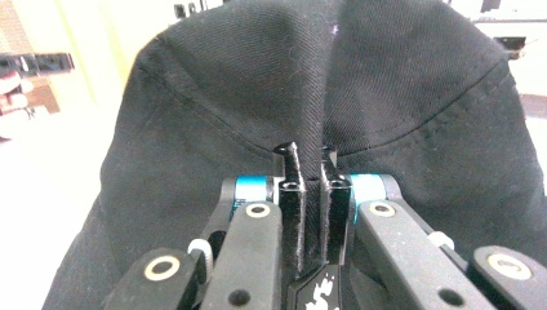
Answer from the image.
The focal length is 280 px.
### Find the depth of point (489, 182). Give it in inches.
5.0 in

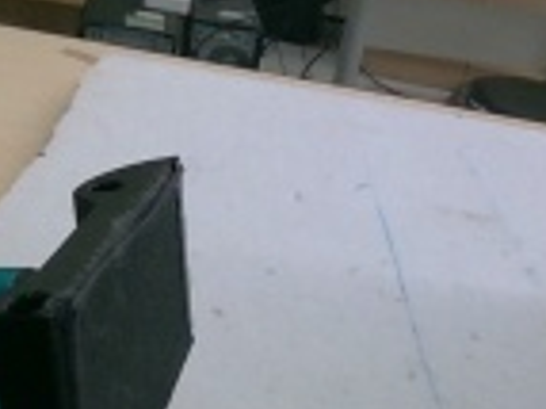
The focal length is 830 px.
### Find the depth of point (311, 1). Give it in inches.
103.4 in

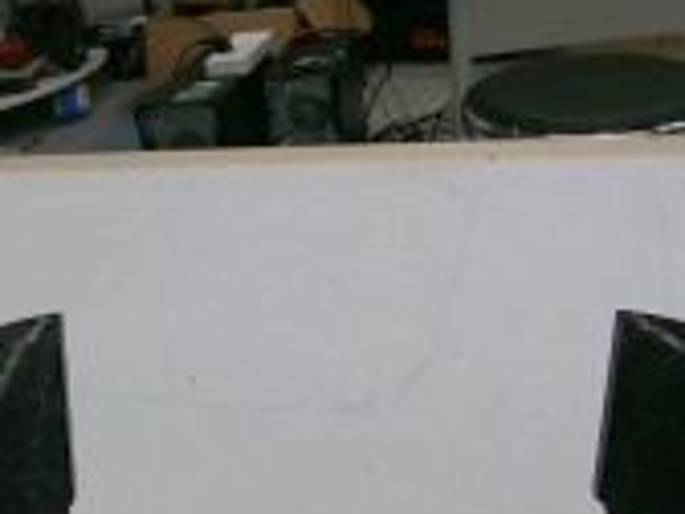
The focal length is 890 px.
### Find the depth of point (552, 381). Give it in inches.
10.8 in

